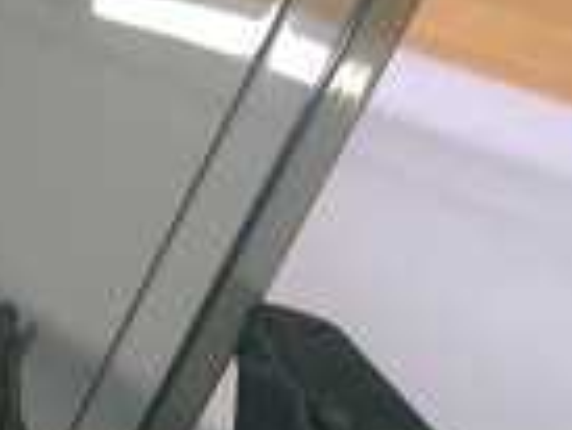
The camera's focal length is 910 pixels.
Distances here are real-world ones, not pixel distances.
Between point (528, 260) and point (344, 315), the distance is 37 millimeters.
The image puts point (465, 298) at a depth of 188 millimeters.
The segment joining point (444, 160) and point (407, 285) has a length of 36 millimeters.
